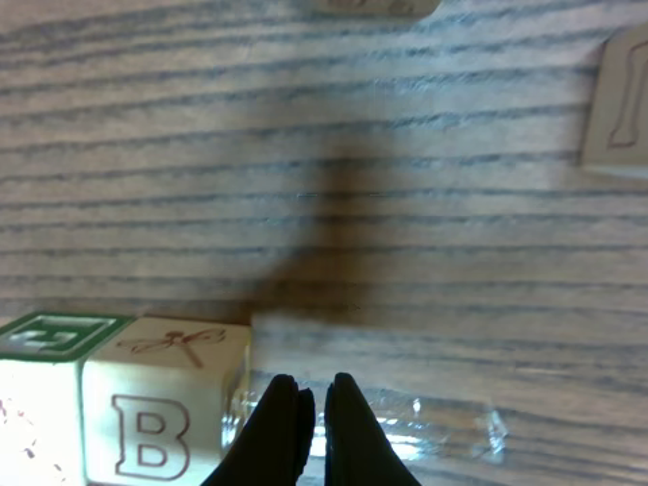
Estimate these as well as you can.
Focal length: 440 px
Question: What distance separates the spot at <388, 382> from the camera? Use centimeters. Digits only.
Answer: 11.8

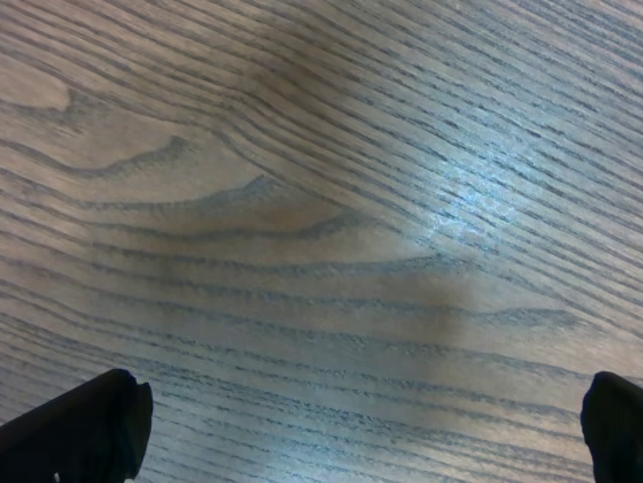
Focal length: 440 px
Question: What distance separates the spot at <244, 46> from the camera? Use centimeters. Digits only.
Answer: 14.2

